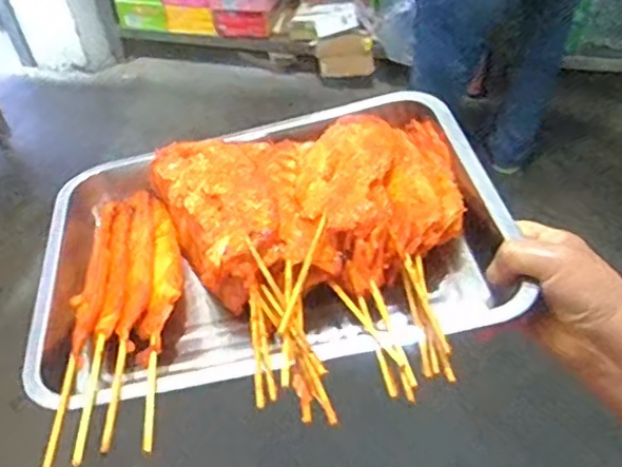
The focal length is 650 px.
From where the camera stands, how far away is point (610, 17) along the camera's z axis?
2252 millimetres

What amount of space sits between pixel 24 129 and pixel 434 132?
7.853 feet

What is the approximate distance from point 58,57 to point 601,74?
2.148 meters

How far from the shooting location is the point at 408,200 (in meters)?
0.482

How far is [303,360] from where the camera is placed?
390 millimetres

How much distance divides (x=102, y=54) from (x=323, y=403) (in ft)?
8.674

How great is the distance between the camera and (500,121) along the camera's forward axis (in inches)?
83.54

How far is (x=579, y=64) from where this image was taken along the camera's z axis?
2350 mm

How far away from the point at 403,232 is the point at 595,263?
122 mm

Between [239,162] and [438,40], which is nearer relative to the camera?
[239,162]

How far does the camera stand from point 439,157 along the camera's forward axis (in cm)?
54.0

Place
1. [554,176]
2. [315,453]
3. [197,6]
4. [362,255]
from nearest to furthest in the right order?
1. [362,255]
2. [315,453]
3. [554,176]
4. [197,6]

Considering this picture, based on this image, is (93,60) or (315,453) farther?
(93,60)

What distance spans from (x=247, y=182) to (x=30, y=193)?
210.8 cm

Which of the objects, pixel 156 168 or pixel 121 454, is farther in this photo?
pixel 121 454

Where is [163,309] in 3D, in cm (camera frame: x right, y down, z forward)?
(-10.3, 5.3, 45.4)

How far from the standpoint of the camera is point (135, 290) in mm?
473

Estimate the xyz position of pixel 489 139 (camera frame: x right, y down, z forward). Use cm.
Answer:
(58.8, -31.0, 217.0)

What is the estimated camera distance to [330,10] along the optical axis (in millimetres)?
2475

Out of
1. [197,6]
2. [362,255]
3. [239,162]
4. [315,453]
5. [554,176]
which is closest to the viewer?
[362,255]

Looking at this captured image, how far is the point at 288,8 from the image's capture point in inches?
101.24

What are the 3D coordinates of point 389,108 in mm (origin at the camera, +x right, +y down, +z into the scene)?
(72, -115, 595)

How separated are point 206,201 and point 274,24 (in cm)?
225.3
